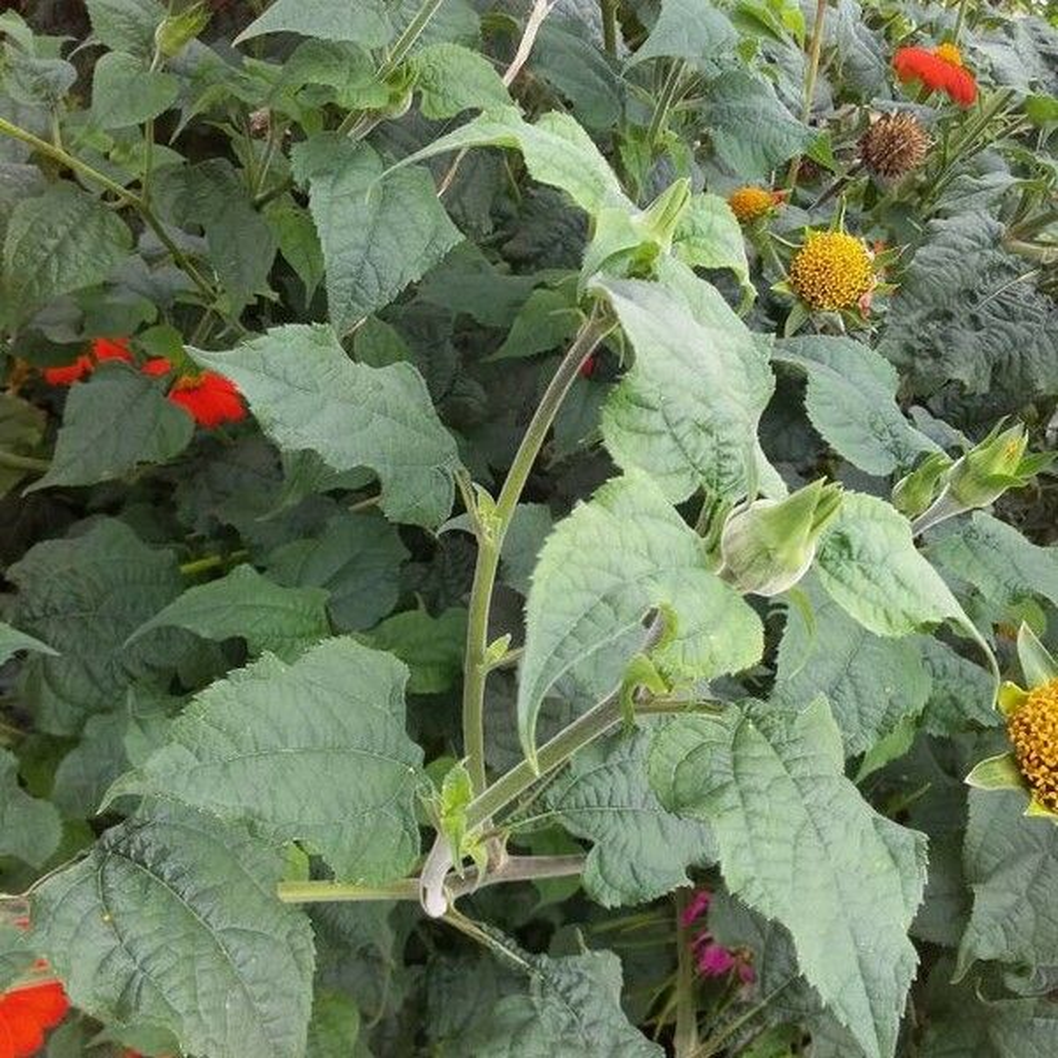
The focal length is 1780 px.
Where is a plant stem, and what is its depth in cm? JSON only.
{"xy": [498, 536], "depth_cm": 40.6}
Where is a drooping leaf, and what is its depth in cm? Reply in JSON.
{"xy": [300, 759], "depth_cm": 39.1}
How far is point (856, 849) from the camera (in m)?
0.36
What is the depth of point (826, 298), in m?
0.58
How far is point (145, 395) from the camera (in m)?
0.57
